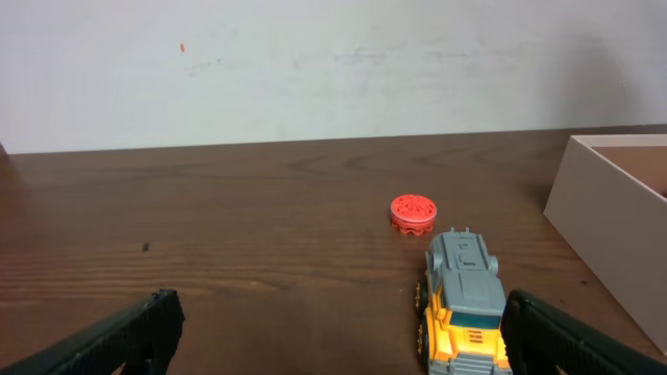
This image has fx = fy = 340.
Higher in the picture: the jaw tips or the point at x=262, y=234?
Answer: the point at x=262, y=234
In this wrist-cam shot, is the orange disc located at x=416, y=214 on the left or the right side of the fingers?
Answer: right
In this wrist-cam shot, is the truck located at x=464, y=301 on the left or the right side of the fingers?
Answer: right
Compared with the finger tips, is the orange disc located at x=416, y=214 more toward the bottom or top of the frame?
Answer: top
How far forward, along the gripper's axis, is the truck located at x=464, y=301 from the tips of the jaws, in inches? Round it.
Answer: 4 in
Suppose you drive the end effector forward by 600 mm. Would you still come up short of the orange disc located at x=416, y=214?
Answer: nope
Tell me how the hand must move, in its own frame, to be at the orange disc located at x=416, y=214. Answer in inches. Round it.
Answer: 4 in right, 5 in down, 10 in forward
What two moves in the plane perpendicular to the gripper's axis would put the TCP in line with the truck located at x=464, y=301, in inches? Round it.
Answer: 3 in right, 4 in down
